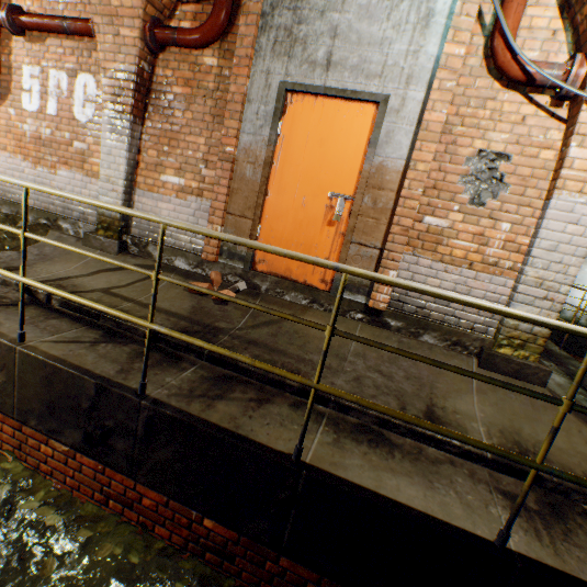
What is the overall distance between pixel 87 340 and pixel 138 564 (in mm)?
1982

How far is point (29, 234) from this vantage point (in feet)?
8.79

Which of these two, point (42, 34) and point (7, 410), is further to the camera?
point (42, 34)

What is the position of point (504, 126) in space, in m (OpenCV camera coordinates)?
(2.09, -1.66, 3.59)

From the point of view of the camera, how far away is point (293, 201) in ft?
14.0

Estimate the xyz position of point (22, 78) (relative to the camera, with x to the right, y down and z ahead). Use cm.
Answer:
(-405, -321, 521)

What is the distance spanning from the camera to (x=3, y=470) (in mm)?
3245

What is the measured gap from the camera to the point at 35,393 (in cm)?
284

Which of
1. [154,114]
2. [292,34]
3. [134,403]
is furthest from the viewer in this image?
[154,114]

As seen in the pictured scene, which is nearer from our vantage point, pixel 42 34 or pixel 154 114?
pixel 154 114

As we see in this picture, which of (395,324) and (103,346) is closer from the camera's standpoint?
(103,346)

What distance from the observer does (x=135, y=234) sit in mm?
5059

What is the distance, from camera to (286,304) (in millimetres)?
4302

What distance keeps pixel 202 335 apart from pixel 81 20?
454 centimetres

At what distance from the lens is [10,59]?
5.22 meters

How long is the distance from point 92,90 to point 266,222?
317 cm

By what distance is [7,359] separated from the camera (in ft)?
9.45

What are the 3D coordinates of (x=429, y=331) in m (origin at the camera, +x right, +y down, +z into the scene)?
(1.53, 0.44, 4.00)

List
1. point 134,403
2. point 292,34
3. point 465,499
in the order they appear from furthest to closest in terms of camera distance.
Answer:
1. point 292,34
2. point 134,403
3. point 465,499

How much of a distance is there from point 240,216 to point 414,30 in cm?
265

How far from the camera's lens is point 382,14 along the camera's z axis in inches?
144

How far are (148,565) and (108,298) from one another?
2.64 metres

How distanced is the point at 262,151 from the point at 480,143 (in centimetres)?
235
